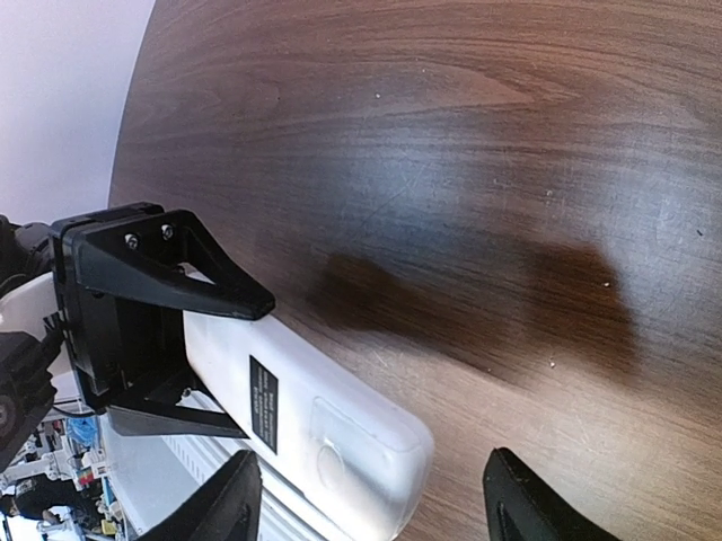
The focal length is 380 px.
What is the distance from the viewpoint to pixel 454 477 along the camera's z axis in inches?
7.14

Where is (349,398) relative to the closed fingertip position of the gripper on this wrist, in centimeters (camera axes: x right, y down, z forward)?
(-0.6, -2.0, 0.7)

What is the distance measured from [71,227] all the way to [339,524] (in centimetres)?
15.5

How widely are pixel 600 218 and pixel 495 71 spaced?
0.09 m

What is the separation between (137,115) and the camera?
45.9cm

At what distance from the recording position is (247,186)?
280mm

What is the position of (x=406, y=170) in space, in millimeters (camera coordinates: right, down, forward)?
(21, -51, 197)

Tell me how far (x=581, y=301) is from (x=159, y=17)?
65.1 centimetres

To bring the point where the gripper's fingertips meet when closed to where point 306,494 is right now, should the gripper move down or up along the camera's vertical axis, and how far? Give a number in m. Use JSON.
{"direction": "down", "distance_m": 0.024}

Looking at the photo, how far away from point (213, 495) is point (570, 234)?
158 millimetres

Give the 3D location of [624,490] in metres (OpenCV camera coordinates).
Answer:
(0.119, 0.103, 0.128)

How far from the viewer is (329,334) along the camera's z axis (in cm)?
23.1

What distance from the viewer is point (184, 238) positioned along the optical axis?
16.0 centimetres

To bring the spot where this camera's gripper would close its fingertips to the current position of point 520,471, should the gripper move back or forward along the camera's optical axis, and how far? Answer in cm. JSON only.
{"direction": "back", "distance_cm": 1.7}

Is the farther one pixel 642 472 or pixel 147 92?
pixel 147 92

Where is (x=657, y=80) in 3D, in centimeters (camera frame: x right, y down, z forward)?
(12.6, -8.1, 11.9)

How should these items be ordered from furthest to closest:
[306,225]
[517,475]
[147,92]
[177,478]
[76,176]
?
[76,176]
[147,92]
[177,478]
[306,225]
[517,475]

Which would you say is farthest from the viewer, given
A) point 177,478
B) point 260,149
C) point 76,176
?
point 76,176

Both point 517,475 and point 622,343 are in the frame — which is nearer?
point 517,475

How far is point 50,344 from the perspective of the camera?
0.13 m

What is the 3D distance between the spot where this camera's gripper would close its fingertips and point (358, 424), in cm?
1.5

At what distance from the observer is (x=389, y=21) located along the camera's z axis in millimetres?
200

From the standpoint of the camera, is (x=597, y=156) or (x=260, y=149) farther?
(x=260, y=149)

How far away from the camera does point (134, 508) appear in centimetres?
57.2

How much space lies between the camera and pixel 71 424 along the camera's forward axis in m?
0.66

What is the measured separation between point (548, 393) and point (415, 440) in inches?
3.81

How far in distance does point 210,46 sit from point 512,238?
1.164 ft
